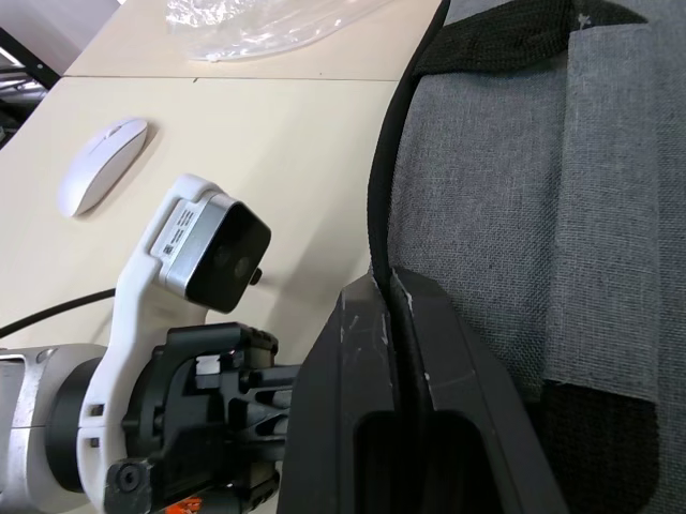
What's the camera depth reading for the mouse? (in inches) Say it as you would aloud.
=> fifteen inches
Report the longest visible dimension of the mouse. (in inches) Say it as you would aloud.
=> four inches
